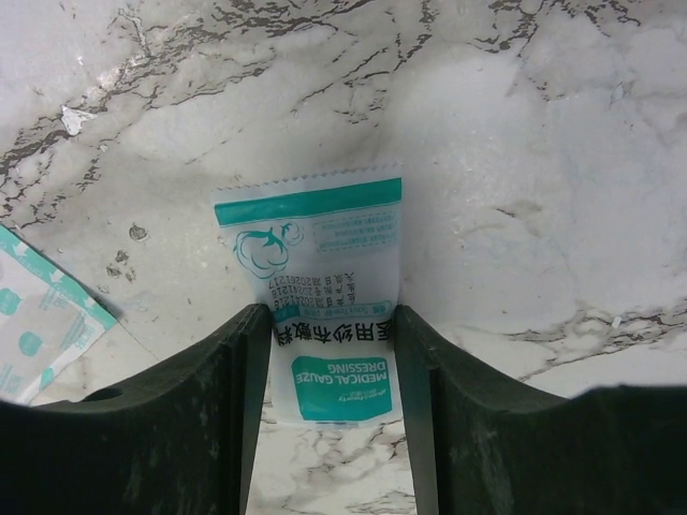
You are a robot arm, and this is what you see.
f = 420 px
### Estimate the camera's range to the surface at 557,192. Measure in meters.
Approx. 0.130 m

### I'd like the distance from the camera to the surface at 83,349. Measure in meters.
Approx. 0.162 m

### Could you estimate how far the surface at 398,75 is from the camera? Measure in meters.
Approx. 0.115 m

